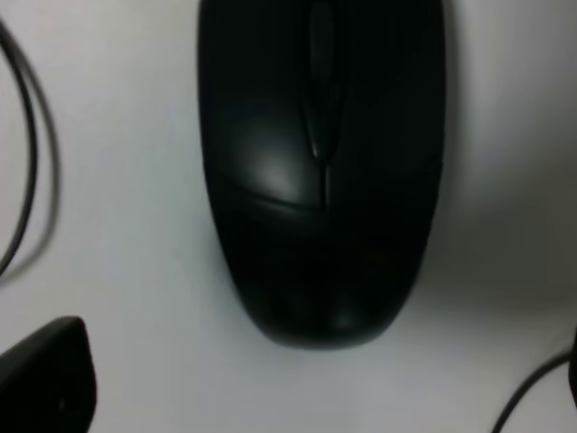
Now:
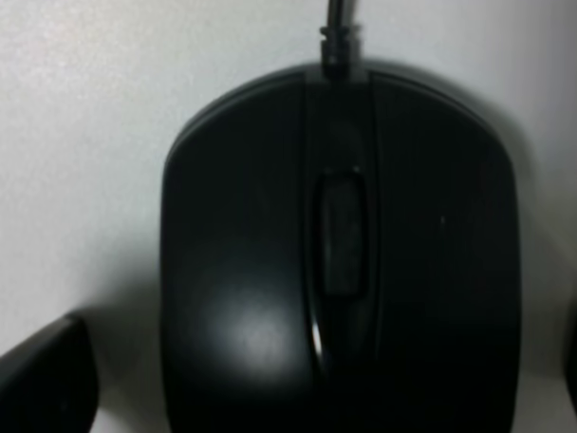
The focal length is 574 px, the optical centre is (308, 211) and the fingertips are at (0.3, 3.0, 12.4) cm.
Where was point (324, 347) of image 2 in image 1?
[313, 123]
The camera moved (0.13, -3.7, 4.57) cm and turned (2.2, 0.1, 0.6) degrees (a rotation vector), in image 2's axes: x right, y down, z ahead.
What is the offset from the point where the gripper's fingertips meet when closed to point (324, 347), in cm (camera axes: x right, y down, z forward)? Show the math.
Match in image 1: (313, 123)
Lens distortion: small
Corrected for the turn = (313, 123) rotated by (-2.2, -0.1, -0.6) degrees = (311, 145)
Disparity in y = 145 − 347 = -202 px
Pixels from centre = 145 − 211 = -66 px
Depth = (focal length × move down − pixels from centre × move ahead) ÷ disparity = (574 × (-3.7) − (-66) × 4.57) ÷ (-202) = (-2123.8 − (-301.62)) ÷ (-202) = -1822.18 ÷ (-202) = 9.0 cm
Right of the camera = (x − centre x) × depth ÷ focal length = (324 − 308) × 9.0 ÷ 574 = 0.3 cm
Down from the camera = (y − centre y) × depth ÷ focal length = (347 − 211) × 9.0 ÷ 574 = 2.1 cm
Offset = (right, down, depth) − fingertips = (0.3, 2.1, 9.0) − (0.3, 3.0, 12.4) = (0.0, -0.9, -3.4) cm
Between the fingers? no
